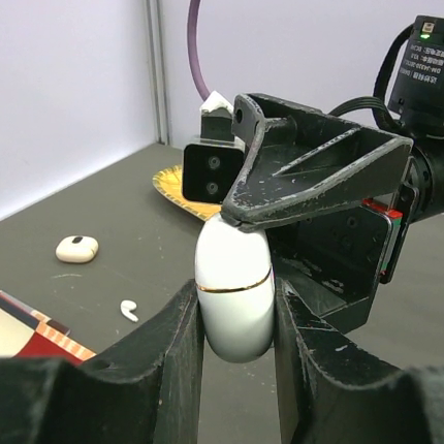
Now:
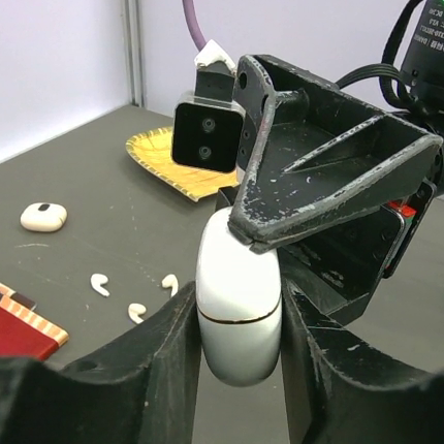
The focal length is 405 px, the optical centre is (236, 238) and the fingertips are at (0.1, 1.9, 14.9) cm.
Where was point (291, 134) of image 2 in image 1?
[281, 153]
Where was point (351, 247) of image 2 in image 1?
[348, 255]
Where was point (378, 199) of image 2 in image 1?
[357, 193]
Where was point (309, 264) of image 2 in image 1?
[310, 275]
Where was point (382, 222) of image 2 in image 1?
[372, 225]
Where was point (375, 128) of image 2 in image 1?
[354, 139]
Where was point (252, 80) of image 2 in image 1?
[246, 113]
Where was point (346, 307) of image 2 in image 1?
[345, 309]
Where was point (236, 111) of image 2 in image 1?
[238, 147]
